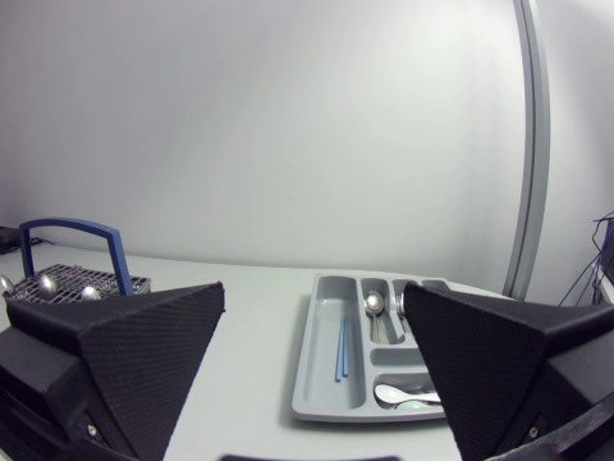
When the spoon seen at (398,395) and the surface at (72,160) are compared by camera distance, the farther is the surface at (72,160).
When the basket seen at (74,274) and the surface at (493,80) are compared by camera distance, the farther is the surface at (493,80).
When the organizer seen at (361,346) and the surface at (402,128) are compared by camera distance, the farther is the surface at (402,128).
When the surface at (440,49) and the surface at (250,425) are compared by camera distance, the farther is the surface at (440,49).
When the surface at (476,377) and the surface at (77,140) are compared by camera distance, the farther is the surface at (77,140).
